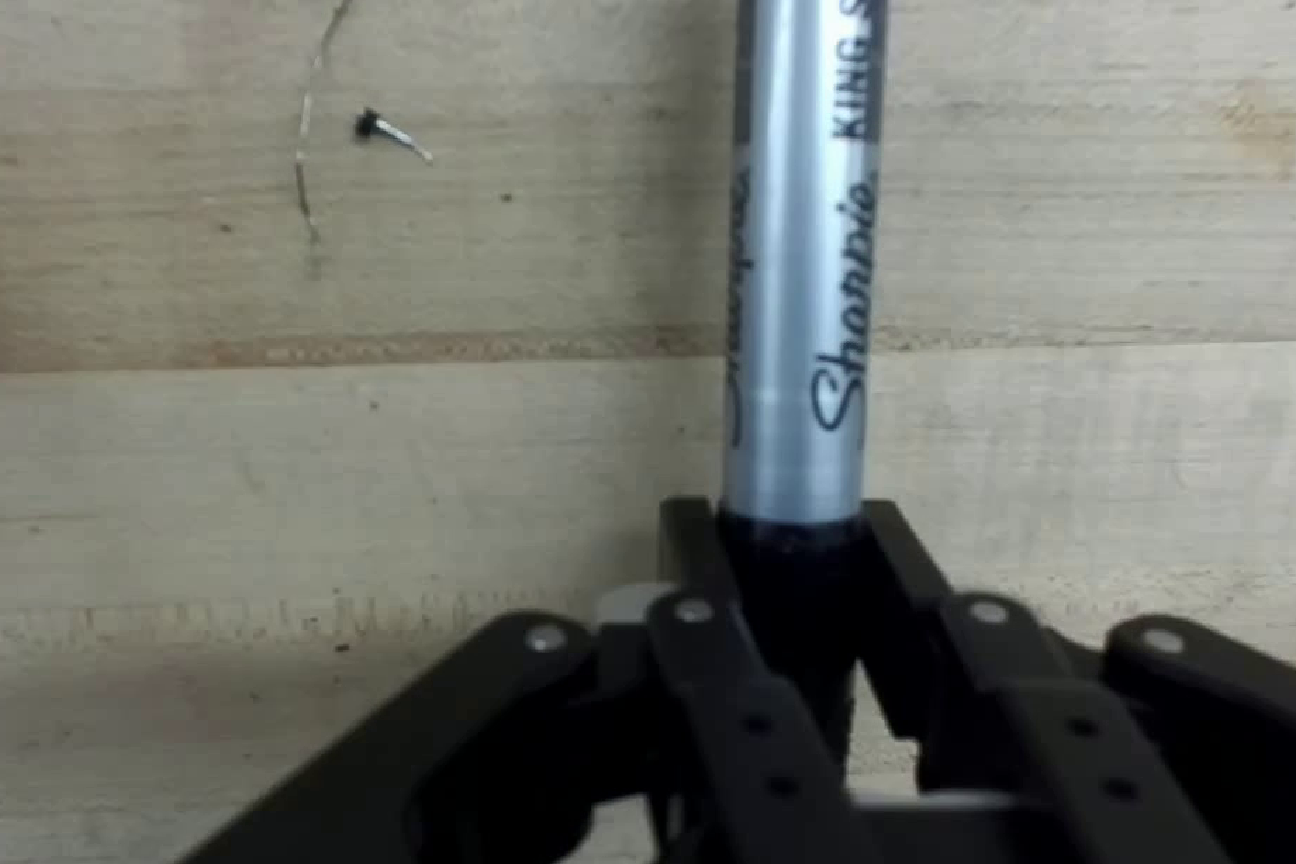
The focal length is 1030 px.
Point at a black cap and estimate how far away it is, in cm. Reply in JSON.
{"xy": [795, 595], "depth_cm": 15.2}
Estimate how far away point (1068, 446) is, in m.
0.199
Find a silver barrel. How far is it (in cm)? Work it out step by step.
Position in the image: (802, 294)
Opposite edges: (733, 237), (873, 242)
Apparent size = sqrt((873 - 733)^2 + (242 - 237)^2) = 140 px
Real size: about 2.0 cm
Depth = focal length * real size / apparent size = 1030 * 2.0 / 140 = 14.7 cm
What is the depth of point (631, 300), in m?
0.184
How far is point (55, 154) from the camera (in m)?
0.170
